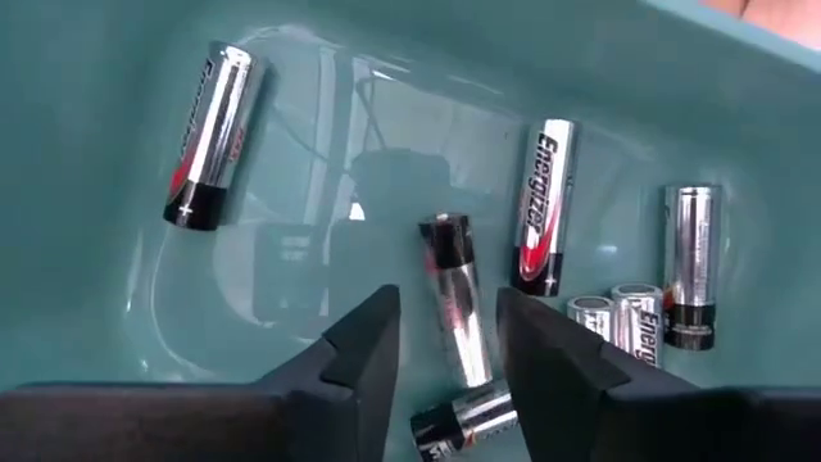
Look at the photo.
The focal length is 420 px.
Q: Should a centred tool travel towards or away from the right side of the frame to grab the silvery battery at (636,297)?
A: towards
Q: If the silvery battery at (636,297) were mistakenly moved to exactly where the black-and-silver battery at (232,75) is, would it shift to the right or left?
A: left
Q: Scanning the photo from its left edge to its right, does the centre come after or before the black-and-silver battery at (232,75)?
A: after
